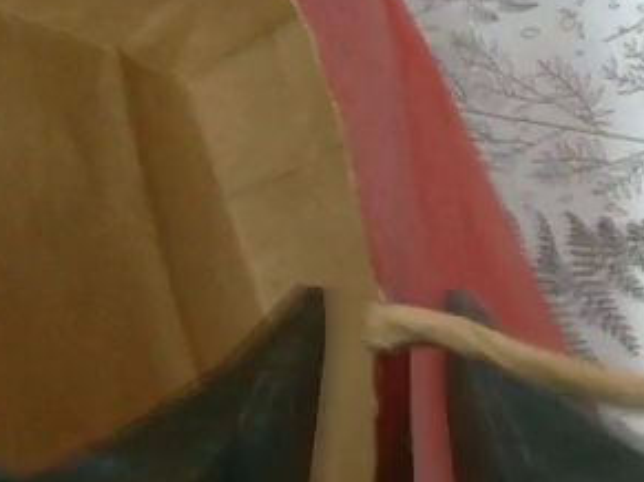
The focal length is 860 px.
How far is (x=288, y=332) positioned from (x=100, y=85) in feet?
0.907

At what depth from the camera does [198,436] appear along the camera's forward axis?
0.279 feet

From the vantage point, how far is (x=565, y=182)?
33.7 centimetres

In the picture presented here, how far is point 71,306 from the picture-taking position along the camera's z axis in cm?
32.8

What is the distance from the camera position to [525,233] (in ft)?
1.137

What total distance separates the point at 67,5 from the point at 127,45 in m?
0.038

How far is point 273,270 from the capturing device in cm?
38.6

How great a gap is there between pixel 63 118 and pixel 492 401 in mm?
290

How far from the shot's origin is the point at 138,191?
370mm

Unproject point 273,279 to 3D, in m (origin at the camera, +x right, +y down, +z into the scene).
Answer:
(-0.021, 0.017, 0.386)

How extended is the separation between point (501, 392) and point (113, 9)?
305mm

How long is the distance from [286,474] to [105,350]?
247 millimetres

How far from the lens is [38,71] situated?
34.5 centimetres

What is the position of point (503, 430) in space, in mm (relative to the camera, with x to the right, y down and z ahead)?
(18, 19, 85)

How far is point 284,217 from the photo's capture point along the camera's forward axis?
38.8cm

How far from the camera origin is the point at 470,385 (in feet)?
0.335

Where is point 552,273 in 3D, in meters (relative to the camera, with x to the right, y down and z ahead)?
(0.092, 0.013, 0.339)

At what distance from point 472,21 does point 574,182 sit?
0.282ft
